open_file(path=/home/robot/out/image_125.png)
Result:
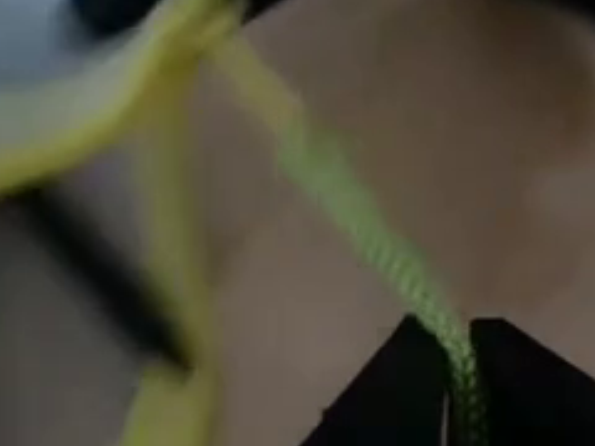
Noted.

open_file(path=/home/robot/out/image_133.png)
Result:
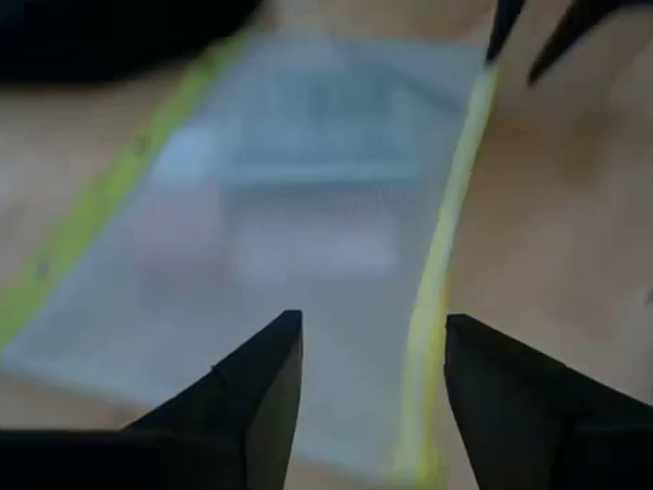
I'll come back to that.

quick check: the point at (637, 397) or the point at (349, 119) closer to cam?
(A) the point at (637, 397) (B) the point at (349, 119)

(A) the point at (637, 397)

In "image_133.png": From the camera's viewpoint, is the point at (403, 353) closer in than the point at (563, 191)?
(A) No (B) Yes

(B) Yes

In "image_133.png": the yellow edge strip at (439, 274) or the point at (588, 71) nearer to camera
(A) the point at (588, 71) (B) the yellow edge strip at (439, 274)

(B) the yellow edge strip at (439, 274)

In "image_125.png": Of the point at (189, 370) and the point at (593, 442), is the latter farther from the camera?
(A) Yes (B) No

(B) No

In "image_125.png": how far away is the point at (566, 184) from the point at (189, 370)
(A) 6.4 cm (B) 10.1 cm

(B) 10.1 cm

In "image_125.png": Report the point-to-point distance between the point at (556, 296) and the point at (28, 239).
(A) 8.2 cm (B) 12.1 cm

(B) 12.1 cm

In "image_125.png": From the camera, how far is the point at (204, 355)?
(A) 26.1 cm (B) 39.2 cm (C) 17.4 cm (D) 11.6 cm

(C) 17.4 cm

